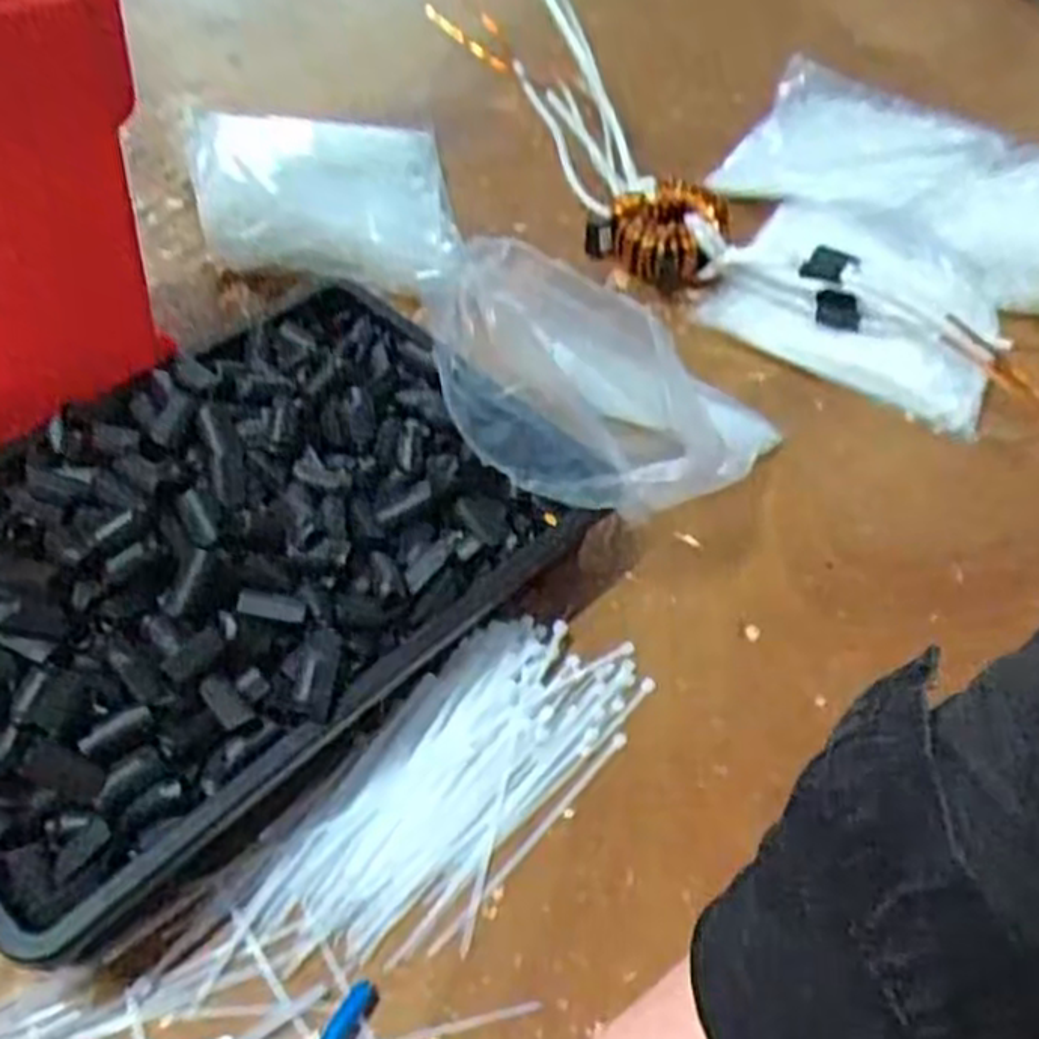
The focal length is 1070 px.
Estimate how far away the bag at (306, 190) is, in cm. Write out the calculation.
Edge pixels: (193, 190), (453, 216)
Physical size ≈ 18.3 cm
Size in the image = √((453 - 193)² + (216 - 190)²) = 261 px
Distance from the camera = focal length · physical size / size in the image = 1070 · 18.3 / 261 = 75.0 cm
